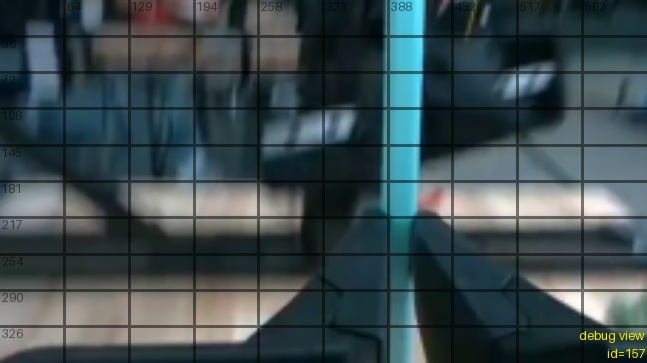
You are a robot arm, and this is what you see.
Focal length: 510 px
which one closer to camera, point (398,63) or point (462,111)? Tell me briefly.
Point (398,63) is closer to the camera.
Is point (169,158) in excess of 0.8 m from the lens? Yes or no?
yes
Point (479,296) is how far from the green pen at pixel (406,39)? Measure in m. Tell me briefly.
It's about 0.052 m.
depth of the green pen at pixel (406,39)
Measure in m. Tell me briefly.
0.097 m from the camera.
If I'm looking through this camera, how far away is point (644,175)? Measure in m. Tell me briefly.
I'd estimate 2.633 m.
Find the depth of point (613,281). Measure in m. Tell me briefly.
Roughly 0.497 m.
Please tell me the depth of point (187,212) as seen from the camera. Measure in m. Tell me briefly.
Somewhere near 0.581 m.
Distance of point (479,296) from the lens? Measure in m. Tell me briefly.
I'd say 0.069 m.
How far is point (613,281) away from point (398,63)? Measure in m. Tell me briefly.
About 0.503 m apart.
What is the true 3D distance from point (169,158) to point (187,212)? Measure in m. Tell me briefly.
My estimate is 1.176 m.
